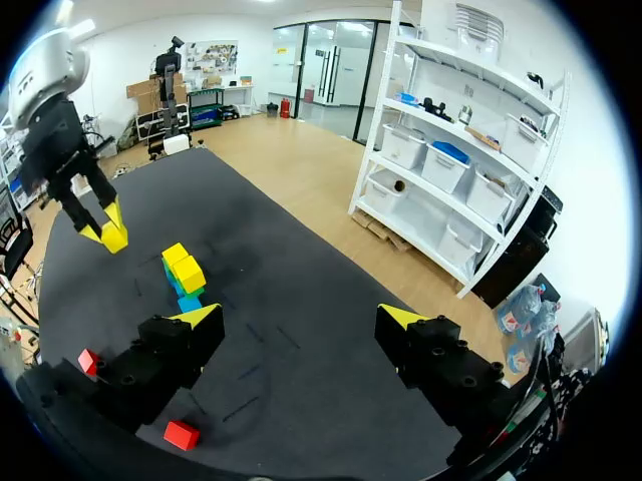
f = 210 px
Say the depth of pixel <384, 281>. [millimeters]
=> 1245
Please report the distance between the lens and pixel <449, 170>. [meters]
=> 0.984
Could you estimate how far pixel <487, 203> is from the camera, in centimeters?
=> 87.8
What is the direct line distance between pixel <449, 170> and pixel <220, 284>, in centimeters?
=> 125.2
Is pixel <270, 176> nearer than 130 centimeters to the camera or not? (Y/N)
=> N.
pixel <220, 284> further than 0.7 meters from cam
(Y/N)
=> N.
